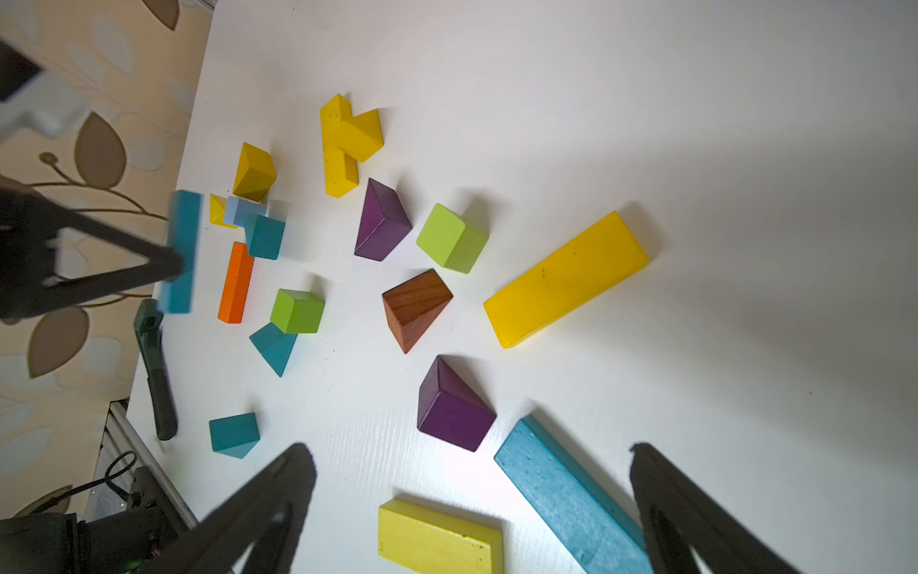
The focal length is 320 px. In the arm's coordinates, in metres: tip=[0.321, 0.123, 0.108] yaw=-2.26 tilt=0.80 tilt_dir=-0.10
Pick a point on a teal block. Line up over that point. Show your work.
Teal block: pixel (591, 524)
Where the gripper would land: (558, 407)
Gap right in the image ≈ 0.018 m
Gap up in the image ≈ -0.046 m
Image right, in the arm's axes = (cos(yaw), sin(yaw)) = (cos(-2.26), sin(-2.26)) = (-0.636, -0.772)
Image up, in the arm's axes = (-sin(yaw), cos(yaw)) = (0.772, -0.636)
Move = gap right × image right + gap up × image up = 0.018 × (-0.636, -0.772) + (-0.046) × (0.772, -0.636) = (-0.047, 0.015) m
Target = tip + move = (0.321, 0.123) + (-0.047, 0.015) = (0.274, 0.138) m
Length of the move = √((-0.047)² + 0.015²) = 0.049 m
Lined up already (within 0.02 m)? 0.049 ≥ 0.02, so no
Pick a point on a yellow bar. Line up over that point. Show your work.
Yellow bar: pixel (600, 258)
Where the gripper would land: (558, 407)
Gap right in the image ≈ 0.030 m
Gap up in the image ≈ 0.074 m
Image right, in the arm's axes = (cos(yaw), sin(yaw)) = (cos(-2.26), sin(-2.26)) = (-0.636, -0.772)
Image up, in the arm's axes = (-sin(yaw), cos(yaw)) = (0.772, -0.636)
Move = gap right × image right + gap up × image up = 0.030 × (-0.636, -0.772) + 0.074 × (0.772, -0.636) = (0.038, -0.070) m
Target = tip + move = (0.321, 0.123) + (0.038, -0.070) = (0.359, 0.053) m
Length of the move = √(0.038² + (-0.070)²) = 0.080 m
Lined up already (within 0.02 m)? 0.080 ≥ 0.02, so no
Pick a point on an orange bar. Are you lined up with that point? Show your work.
Orange bar: pixel (240, 261)
Where the gripper would land: (558, 407)
Gap right in the image ≈ -0.352 m
Gap up in the image ≈ 0.117 m
Image right, in the arm's axes = (cos(yaw), sin(yaw)) = (cos(-2.26), sin(-2.26)) = (-0.636, -0.772)
Image up, in the arm's axes = (-sin(yaw), cos(yaw)) = (0.772, -0.636)
Move = gap right × image right + gap up × image up = -0.352 × (-0.636, -0.772) + 0.117 × (0.772, -0.636) = (0.314, 0.197) m
Target = tip + move = (0.321, 0.123) + (0.314, 0.197) = (0.635, 0.320) m
Length of the move = √(0.314² + 0.197²) = 0.371 m
Lined up (within 0.02 m)? 0.371 ≥ 0.02, so no
